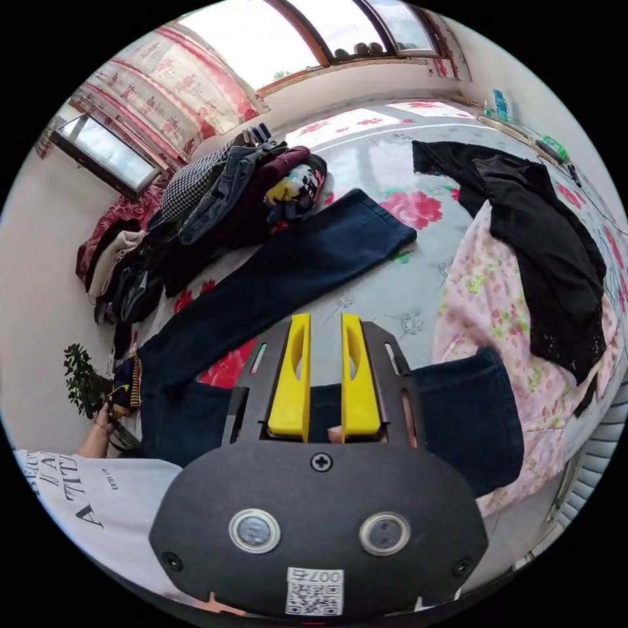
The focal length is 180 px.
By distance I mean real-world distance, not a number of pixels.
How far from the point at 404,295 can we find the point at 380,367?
0.786 ft

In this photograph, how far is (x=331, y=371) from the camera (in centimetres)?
28.2

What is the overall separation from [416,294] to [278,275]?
0.883 ft

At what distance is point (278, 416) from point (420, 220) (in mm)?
416

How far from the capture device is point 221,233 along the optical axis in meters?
0.439

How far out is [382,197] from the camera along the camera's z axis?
368mm

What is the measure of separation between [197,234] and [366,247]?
1.455ft

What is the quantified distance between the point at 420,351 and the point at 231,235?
51.7 cm

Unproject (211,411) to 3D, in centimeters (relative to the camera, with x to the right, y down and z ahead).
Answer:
(-22.2, 20.3, 33.4)

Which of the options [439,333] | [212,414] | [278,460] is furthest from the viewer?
[212,414]

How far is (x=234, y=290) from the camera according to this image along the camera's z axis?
0.407 meters

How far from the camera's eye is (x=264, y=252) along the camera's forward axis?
1.330ft

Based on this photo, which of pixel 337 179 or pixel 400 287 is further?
pixel 337 179

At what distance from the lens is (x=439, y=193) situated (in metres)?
0.310

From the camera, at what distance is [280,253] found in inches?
15.26

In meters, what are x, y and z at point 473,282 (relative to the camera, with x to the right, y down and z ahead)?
(0.260, -0.058, 0.224)

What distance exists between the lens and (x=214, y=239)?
0.466m

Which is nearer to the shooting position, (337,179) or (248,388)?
(248,388)

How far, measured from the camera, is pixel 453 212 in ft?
0.925

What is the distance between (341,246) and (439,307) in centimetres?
21.5

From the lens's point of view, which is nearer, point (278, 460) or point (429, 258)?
point (278, 460)

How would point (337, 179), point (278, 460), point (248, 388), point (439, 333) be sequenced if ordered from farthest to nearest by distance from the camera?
point (337, 179) → point (439, 333) → point (248, 388) → point (278, 460)

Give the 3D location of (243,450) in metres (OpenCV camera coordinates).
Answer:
(-0.022, 0.041, 0.046)
